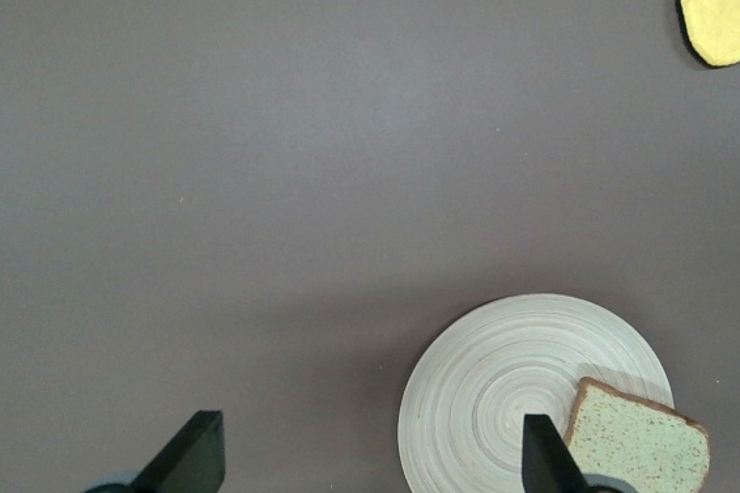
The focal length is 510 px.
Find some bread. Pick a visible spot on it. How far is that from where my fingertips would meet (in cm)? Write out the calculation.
Where the fingertips would meet: at (376, 423), depth ≈ 16.4 cm
Bread: at (629, 438), depth ≈ 53.4 cm
Ahead = object depth - fingertip depth = 53.4 - 16.4 = 37.0 cm
Right of the fingertips ≈ 24.5 cm
Down from the fingertips ≈ 15.7 cm
Straight-line distance = sqrt(ahead^2 + right^2 + down^2) = sqrt(37.0^2 + 24.5^2 + 15.7^2) = 47.1 cm
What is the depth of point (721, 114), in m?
0.54
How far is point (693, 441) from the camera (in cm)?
51.6
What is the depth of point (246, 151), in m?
0.53
